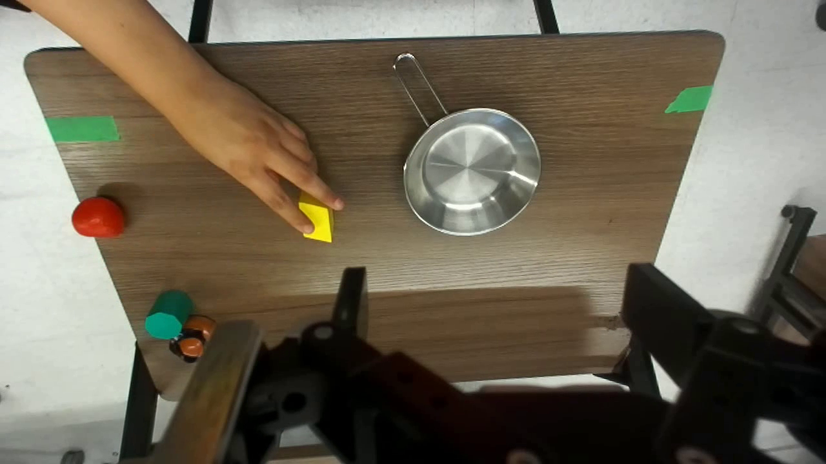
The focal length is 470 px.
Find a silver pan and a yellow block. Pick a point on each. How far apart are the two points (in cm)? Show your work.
Silver pan: pixel (470, 169), depth: about 47.8 cm
Yellow block: pixel (321, 222), depth: about 45.9 cm
Difference across the image: about 15.6 cm
Depth difference = 47.8 - 45.9 = 1.9 cm
Straight-line distance = sqrt(difference across the image^2 + depth difference^2) = sqrt(15.6^2 + 1.9^2) = 15.7 cm
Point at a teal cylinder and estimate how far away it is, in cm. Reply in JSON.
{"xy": [170, 314], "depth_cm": 50.2}
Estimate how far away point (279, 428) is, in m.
0.115
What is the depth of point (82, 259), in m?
1.278
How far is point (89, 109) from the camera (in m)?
0.425
